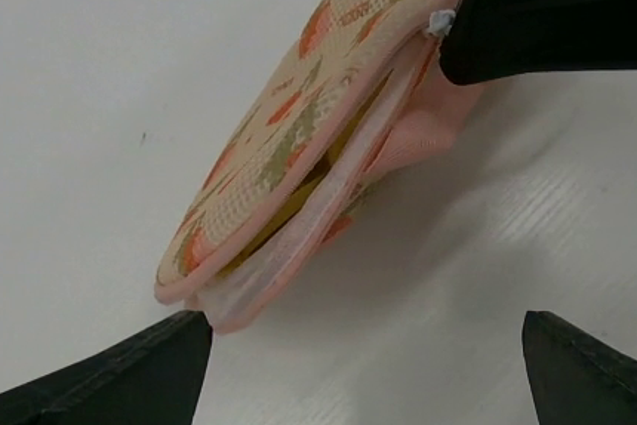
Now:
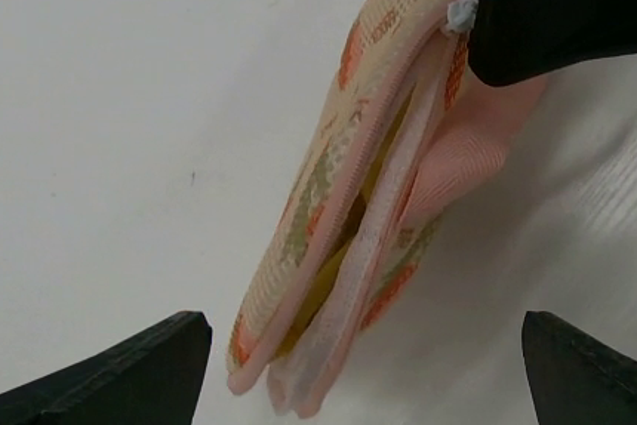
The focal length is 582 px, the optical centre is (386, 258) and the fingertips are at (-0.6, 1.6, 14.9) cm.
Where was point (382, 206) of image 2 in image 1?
[353, 157]
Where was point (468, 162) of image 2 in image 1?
[426, 138]
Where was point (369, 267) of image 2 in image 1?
[333, 203]
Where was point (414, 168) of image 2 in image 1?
[385, 132]
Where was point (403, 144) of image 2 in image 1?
[377, 112]
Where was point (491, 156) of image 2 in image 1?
[442, 138]
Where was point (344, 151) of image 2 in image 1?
[332, 105]
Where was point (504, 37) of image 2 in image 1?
[471, 45]
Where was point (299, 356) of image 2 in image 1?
[246, 272]
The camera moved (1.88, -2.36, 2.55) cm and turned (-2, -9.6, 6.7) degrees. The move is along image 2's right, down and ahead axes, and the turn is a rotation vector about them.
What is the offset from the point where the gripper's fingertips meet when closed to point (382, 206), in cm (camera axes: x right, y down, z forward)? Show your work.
Same point in image 1: (353, 157)
Lens distortion: small
Corrected for the turn = (353, 157) rotated by (2, 9.6, -6.7) degrees = (438, 134)
Parallax in y = 134 - 206 = -72 px
Pixels from centre = 134 - 258 = -124 px
Depth = (focal length * move down - pixels from centre * move ahead) / parallax = (582 * (-2.36) - (-124) * 2.55) / (-72) = (-1373.52 - (-316.2)) / (-72) = -1057.32 / (-72) = 14.7 cm
Right of the camera = (x - centre x) * depth / focal length = (382 - 386) * 14.7 / 582 = -0.1 cm
Down from the camera = (y - centre y) * depth / focal length = (206 - 258) * 14.7 / 582 = -1.3 cm
Offset = (right, down, depth) - fingertips = (-0.1, -1.3, 14.7) - (-0.6, 1.6, 14.9) = (0.5, -2.9, -0.2) cm
Between the fingers? no
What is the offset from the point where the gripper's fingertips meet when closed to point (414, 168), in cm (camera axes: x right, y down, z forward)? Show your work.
Same point in image 1: (385, 132)
Lens distortion: small
Corrected for the turn = (385, 132) rotated by (2, 9.6, -6.7) degrees = (467, 104)
Parallax in y = 104 - 168 = -64 px
Pixels from centre = 104 - 258 = -154 px
Depth = (focal length * move down - pixels from centre * move ahead) / parallax = (582 * (-2.36) - (-154) * 2.55) / (-64) = (-1373.52 - (-392.7)) / (-64) = -980.82 / (-64) = 15.3 cm
Right of the camera = (x - centre x) * depth / focal length = (414 - 386) * 15.3 / 582 = 0.7 cm
Down from the camera = (y - centre y) * depth / focal length = (168 - 258) * 15.3 / 582 = -2.4 cm
Offset = (right, down, depth) - fingertips = (0.7, -2.4, 15.3) - (-0.6, 1.6, 14.9) = (1.3, -4.0, 0.4) cm
Between the fingers? no
